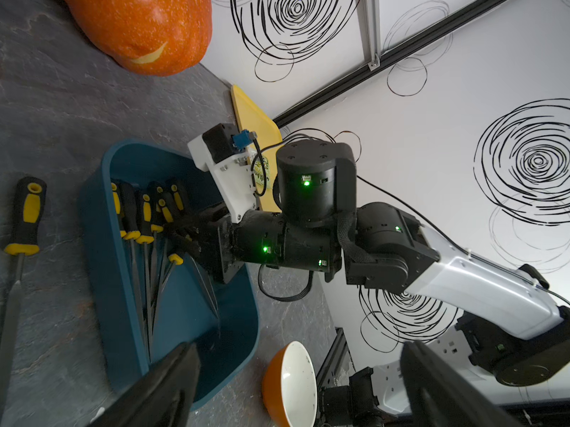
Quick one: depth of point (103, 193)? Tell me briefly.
Somewhere near 20.7 centimetres.
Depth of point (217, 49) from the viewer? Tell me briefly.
Approximately 58.6 centimetres.
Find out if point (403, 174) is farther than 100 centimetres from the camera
no
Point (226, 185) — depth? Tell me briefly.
Depth: 25.3 centimetres.
